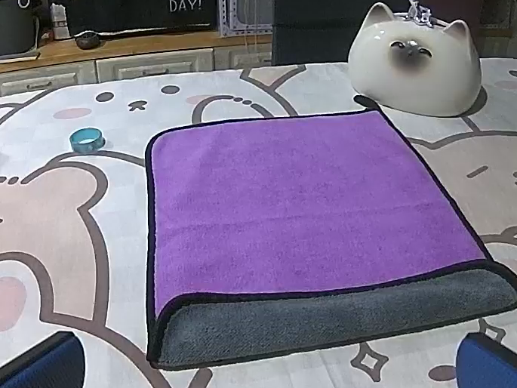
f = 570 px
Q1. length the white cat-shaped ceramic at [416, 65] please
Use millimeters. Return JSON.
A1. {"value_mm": 175}

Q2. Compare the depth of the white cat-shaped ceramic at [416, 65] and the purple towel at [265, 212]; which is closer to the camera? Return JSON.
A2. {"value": "purple towel"}

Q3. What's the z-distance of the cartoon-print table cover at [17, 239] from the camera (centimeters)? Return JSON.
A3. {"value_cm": 49.6}

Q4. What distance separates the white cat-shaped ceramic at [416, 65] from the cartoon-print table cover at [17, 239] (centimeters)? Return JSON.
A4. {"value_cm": 49.7}

